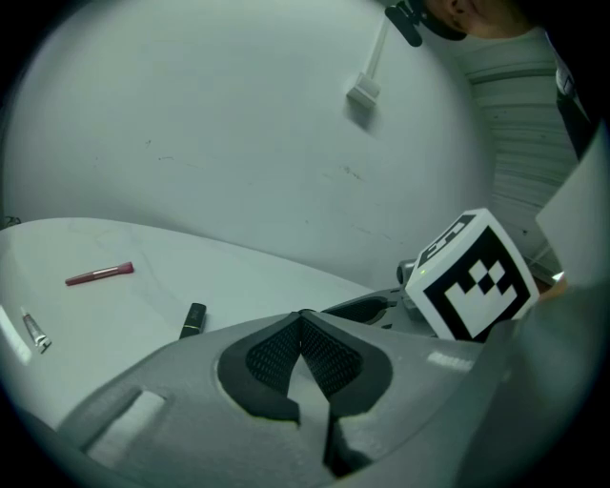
Which is farther out, the point at (189,194) or the point at (374,258)? -> point at (374,258)
What distance is the point at (338,372) from the camera at? (in cm) Leave out the unit. -> 6.3
Does the camera see the point at (329,365) at a greater distance than the point at (379,260)? (Y/N) -> N.
Estimate how far from the lens the point at (340,253) is. (in cm) Leave out the unit. -> 50.0
What distance is the point at (229,318) from the camera at? (in cm) Leave out the unit. -> 17.7
How much is the distance from the point at (340,253) to the point at (229,318)? (in cm) Leave out the unit. -> 40.7
What distance separates the point at (338,372) from the point at (379,260)? (in cm) Leave out the unit. -> 60.0
